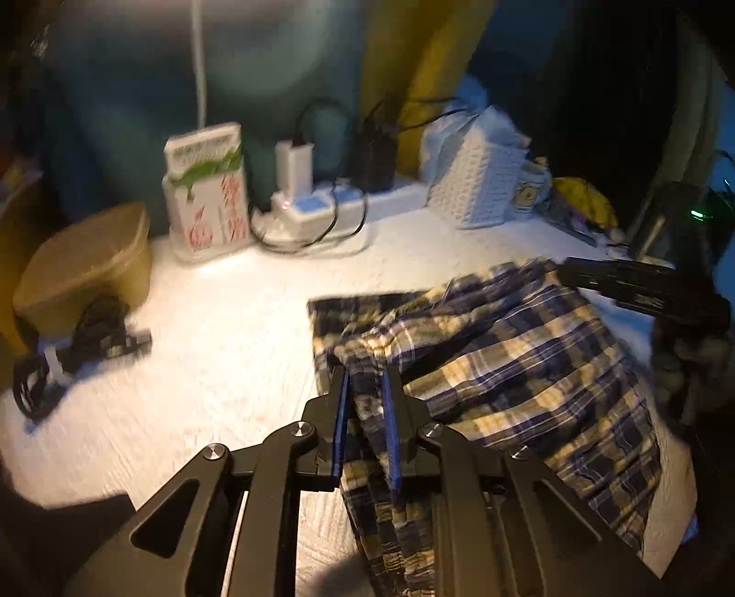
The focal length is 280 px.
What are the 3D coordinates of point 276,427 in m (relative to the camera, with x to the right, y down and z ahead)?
(-0.051, 0.071, 0.147)

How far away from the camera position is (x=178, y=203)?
18.9 centimetres

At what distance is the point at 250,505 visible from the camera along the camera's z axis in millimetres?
47

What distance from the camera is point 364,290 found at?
23.4 centimetres

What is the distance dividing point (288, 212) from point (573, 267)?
27.1cm

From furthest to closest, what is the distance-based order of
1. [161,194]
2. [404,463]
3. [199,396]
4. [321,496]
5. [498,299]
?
[161,194], [498,299], [199,396], [321,496], [404,463]

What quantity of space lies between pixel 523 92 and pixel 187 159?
0.533 meters

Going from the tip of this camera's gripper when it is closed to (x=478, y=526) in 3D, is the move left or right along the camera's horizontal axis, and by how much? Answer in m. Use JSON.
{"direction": "right", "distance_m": 0.024}

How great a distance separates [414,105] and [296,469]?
13.87 inches

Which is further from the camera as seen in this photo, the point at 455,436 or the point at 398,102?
the point at 398,102

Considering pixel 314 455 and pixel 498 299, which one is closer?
pixel 314 455

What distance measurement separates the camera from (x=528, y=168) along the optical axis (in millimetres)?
331

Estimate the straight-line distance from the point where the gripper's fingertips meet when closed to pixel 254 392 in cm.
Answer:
7.6

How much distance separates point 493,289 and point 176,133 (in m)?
0.315

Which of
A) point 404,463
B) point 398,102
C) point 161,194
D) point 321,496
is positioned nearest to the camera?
point 404,463

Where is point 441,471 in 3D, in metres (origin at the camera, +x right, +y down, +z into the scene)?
(0.020, 0.042, 0.061)

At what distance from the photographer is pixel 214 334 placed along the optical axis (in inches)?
7.27

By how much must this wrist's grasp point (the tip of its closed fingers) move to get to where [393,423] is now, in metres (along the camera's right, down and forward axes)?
(0.009, 0.002, -0.049)

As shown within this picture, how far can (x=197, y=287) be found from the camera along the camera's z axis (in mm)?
214

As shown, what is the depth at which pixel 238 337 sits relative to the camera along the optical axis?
186 millimetres

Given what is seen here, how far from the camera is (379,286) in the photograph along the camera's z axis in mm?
240

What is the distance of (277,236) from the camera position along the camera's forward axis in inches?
10.41

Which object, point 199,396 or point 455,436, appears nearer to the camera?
point 455,436

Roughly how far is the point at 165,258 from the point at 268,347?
0.547ft

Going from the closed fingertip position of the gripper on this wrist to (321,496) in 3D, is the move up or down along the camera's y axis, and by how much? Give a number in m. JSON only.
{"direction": "down", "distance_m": 0.068}

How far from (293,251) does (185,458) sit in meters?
0.200

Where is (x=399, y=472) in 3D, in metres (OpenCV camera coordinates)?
(0.009, 0.043, 0.063)
